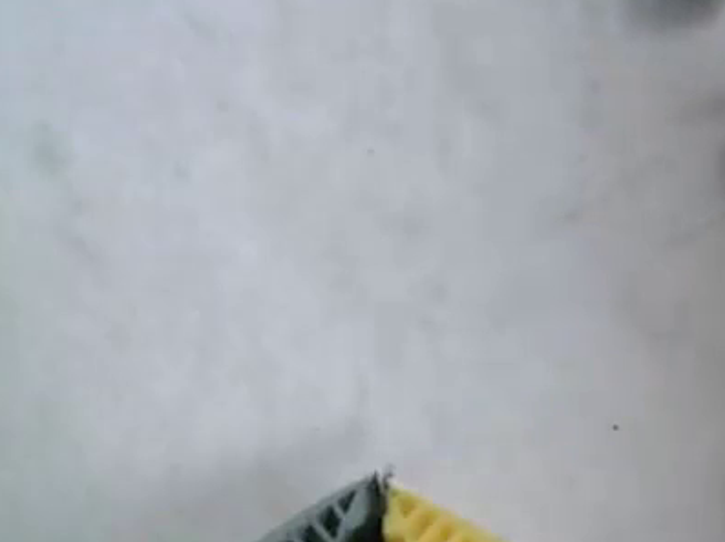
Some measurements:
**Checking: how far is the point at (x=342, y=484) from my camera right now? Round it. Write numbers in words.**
fifteen centimetres

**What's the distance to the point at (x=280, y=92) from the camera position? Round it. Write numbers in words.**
seventeen centimetres

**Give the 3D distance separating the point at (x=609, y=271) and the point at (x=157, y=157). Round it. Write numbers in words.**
nine centimetres

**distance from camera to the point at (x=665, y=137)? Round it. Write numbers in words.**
sixteen centimetres

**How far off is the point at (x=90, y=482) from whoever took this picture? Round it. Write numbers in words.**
fifteen centimetres

